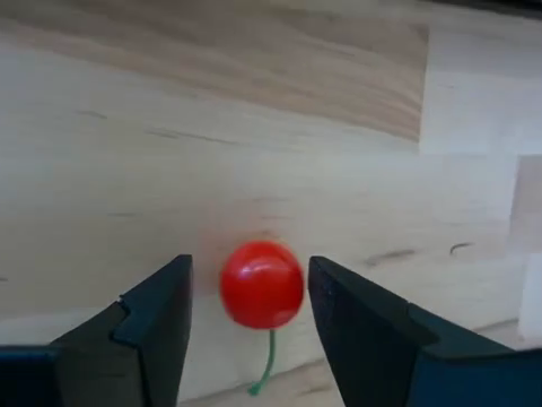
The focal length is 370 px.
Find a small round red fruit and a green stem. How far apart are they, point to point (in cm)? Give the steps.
Small round red fruit: pixel (262, 276), depth ≈ 11.8 cm
Green stem: pixel (254, 390), depth ≈ 13.6 cm
Offset across the image ≈ 4.6 cm
Depth offset = 13.6 − 11.8 = 1.8 cm
Straight-line distance = √(offset across the image² + depth offset²) = √(4.6² + 1.8²) = 4.9 cm
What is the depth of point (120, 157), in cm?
11.2
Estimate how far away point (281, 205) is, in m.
0.13
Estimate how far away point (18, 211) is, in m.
0.10
